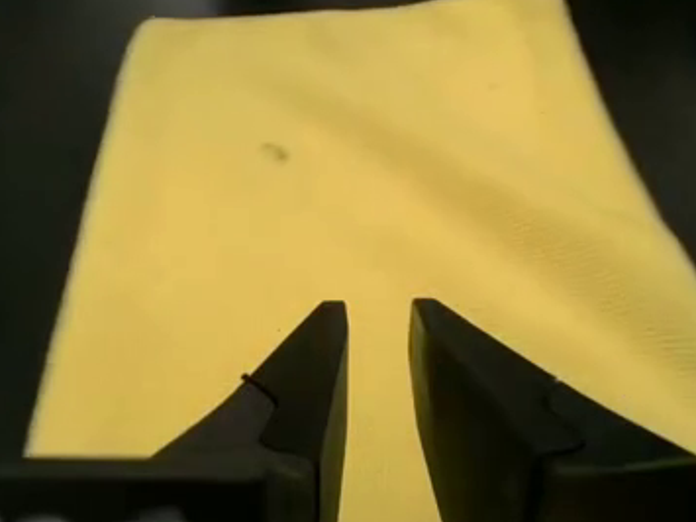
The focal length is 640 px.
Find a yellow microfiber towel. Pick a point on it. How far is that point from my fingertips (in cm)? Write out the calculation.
Where the fingertips would meet: pixel (377, 327), depth: about 10.9 cm
Yellow microfiber towel: pixel (365, 157), depth: about 24.6 cm
Forward = object depth - fingertip depth = 24.6 - 10.9 = 13.7 cm
Right of the fingertips: about 0.9 cm
Down from the fingertips: about -4.2 cm
Total distance = sqrt(forward^2 + right^2 + down^2) = sqrt(13.7^2 + 0.9^2 + (-4.2)^2) = 14.4 cm
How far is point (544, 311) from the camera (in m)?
0.197
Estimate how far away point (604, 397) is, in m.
0.178
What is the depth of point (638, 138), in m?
0.241
